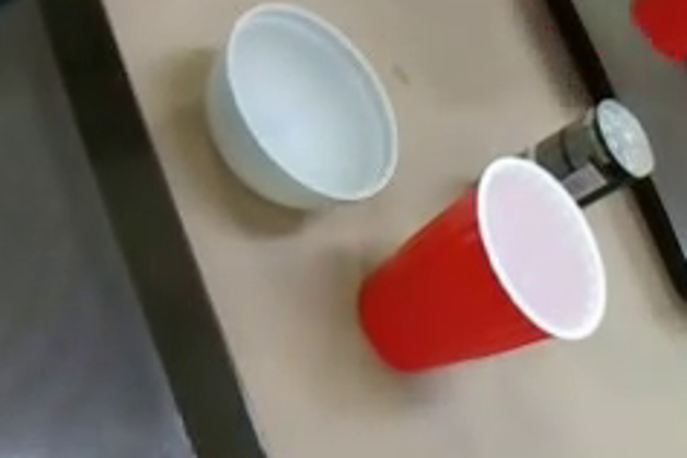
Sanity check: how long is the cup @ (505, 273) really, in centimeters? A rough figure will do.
12 centimeters
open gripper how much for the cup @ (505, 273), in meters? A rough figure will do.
0.08 meters
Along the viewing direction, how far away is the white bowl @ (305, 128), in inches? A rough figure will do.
23 inches
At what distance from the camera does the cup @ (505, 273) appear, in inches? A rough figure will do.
20 inches
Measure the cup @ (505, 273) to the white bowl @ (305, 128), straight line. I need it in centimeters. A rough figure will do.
15 centimeters
